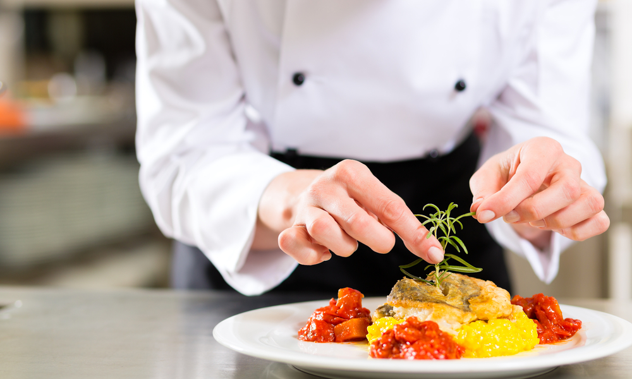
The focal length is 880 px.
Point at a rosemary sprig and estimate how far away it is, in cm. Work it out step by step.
Position in the image: (445, 240)
Endpoints: (439, 287), (450, 203)
Size in the image = sqrt((450 - 439)^2 + (287 - 203)^2) = 85 px
Actual size: about 5.7 cm
Distance = focal length * actual size / size in the image = 880 * 5.7 / 85 = 59.0 cm
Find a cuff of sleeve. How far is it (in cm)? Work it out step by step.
Position in the image: (243, 226)
Endpoints: (239, 155), (247, 294)
Size in the image = sqrt((247 - 239)^2 + (294 - 155)^2) = 139 px
Actual size: about 11.5 cm
Distance = focal length * actual size / size in the image = 880 * 11.5 / 139 = 72.8 cm
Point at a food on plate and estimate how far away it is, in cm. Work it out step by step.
Position in the image: (442, 313)
Endpoints: (309, 317), (579, 321)
Size in the image = sqrt((579 - 309)^2 + (321 - 317)^2) = 270 px
Actual size: about 17.5 cm
Distance = focal length * actual size / size in the image = 880 * 17.5 / 270 = 57.0 cm
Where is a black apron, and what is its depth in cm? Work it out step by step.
Position in the image: (364, 260)
Endpoints: (172, 283), (470, 202)
Size in the image = sqrt((470 - 172)^2 + (283 - 202)^2) = 309 px
Actual size: about 29.6 cm
Distance = focal length * actual size / size in the image = 880 * 29.6 / 309 = 84.3 cm
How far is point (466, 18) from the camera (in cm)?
78.9
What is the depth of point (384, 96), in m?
0.788
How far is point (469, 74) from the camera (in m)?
0.802
